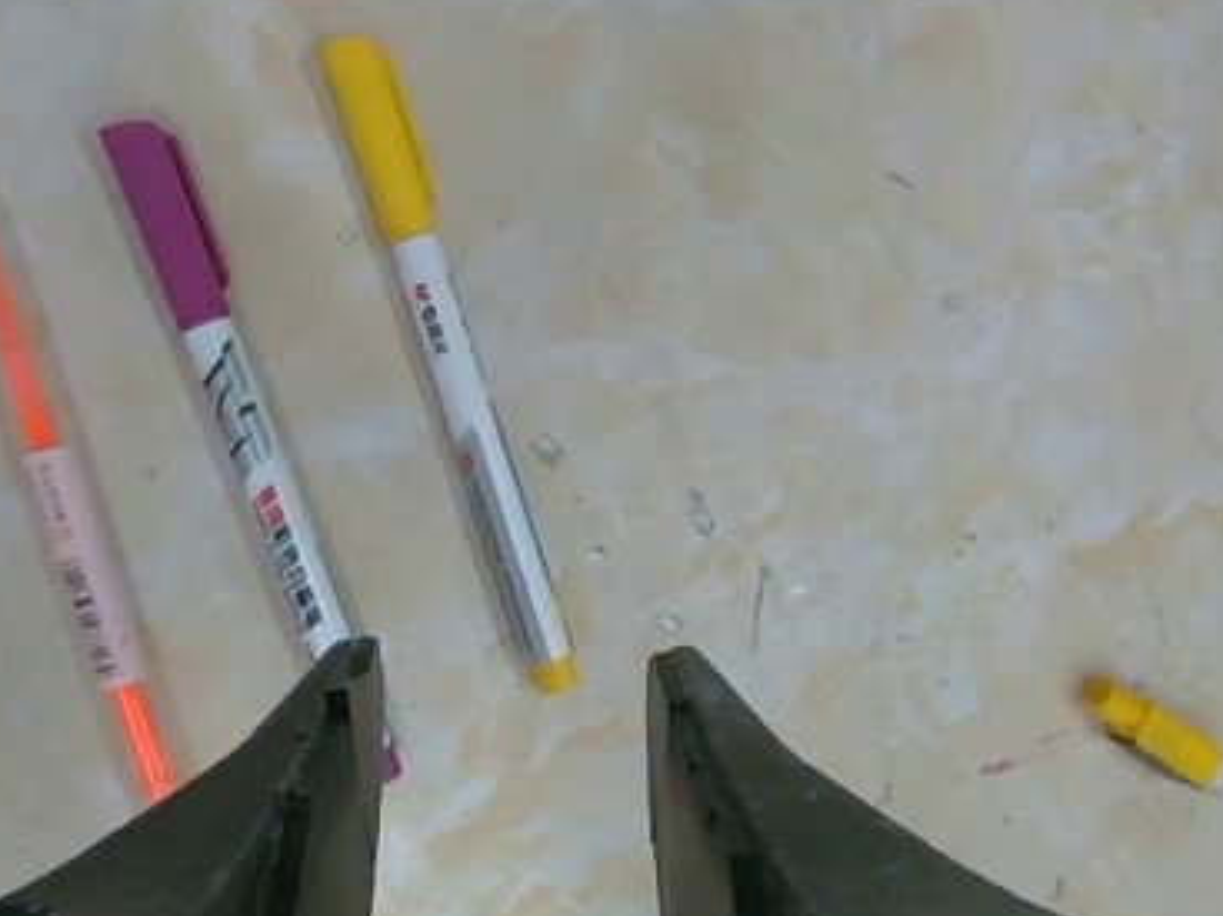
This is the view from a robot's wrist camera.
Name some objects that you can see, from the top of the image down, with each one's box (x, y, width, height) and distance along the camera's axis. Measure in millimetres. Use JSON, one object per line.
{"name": "small yellow cap", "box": [323, 37, 114, 206], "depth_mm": 261}
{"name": "yellow and white marker", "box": [323, 37, 257, 656], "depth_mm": 262}

